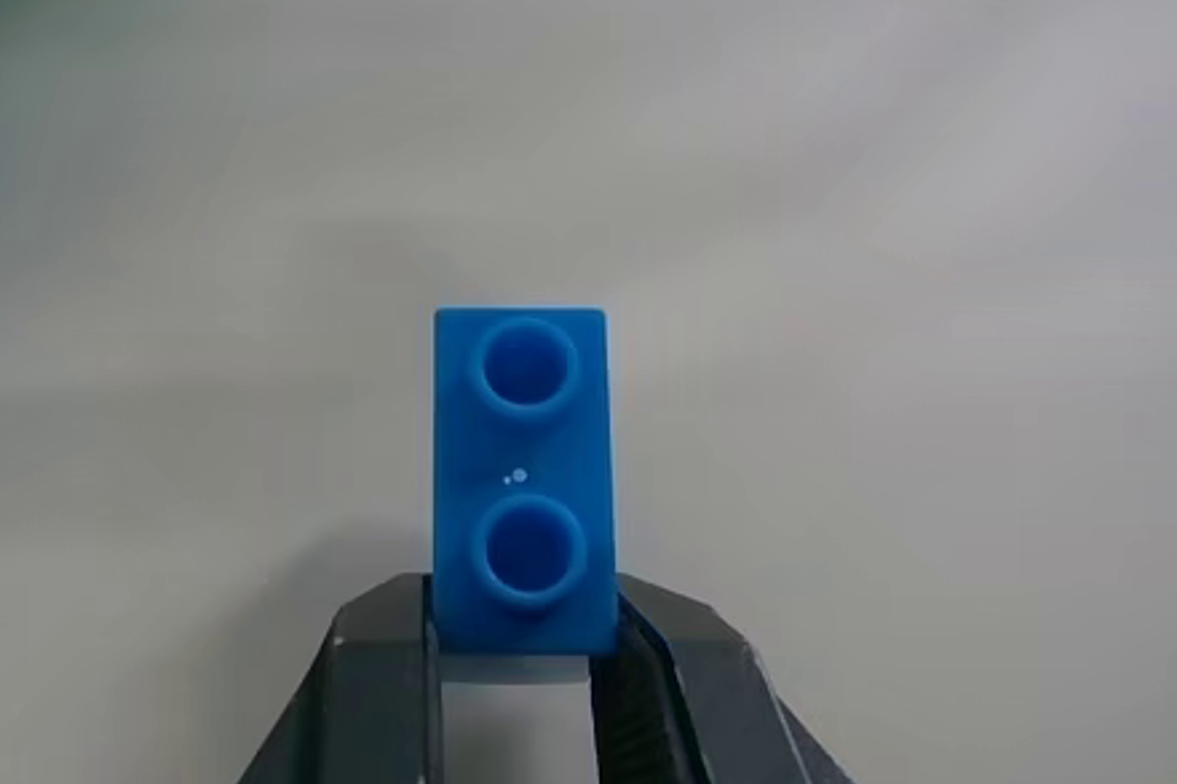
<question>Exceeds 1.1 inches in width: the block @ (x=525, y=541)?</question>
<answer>No.</answer>
